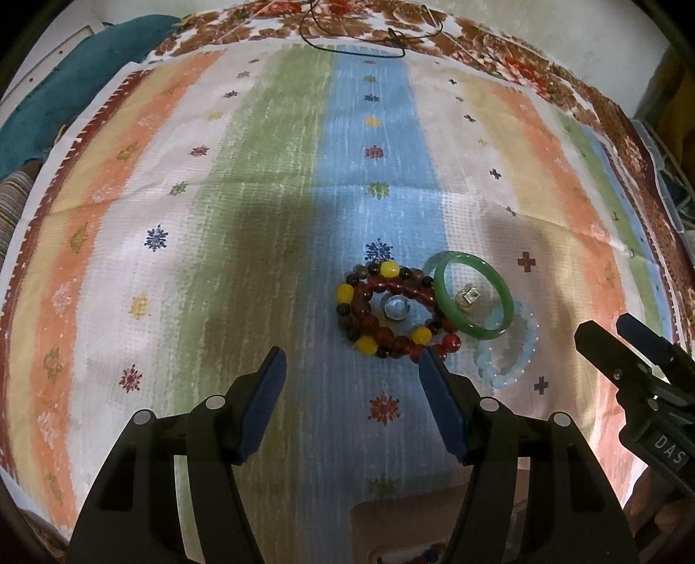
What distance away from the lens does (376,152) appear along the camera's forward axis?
0.243m

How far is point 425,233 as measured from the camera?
21.4 centimetres

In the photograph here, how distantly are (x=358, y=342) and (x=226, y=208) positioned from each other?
152 mm

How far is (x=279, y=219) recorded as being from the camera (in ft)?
0.665

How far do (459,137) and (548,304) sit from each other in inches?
8.61

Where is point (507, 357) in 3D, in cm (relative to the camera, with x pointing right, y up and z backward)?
(12.3, -5.6, -18.1)

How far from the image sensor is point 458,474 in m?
0.148

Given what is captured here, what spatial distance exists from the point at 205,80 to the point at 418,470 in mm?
539

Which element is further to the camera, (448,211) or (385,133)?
(385,133)

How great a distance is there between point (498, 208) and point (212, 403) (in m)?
0.277

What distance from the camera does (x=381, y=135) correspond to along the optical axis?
254 millimetres

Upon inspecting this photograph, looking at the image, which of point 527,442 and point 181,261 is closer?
point 527,442

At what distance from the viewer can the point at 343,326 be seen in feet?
0.586

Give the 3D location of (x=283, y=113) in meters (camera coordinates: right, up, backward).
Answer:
(-0.079, 0.199, -0.253)

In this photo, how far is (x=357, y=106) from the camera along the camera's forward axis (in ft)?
0.887

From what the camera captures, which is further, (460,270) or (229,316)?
(460,270)

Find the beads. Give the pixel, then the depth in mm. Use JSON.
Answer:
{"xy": [391, 313], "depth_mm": 186}

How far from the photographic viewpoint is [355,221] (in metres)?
0.209
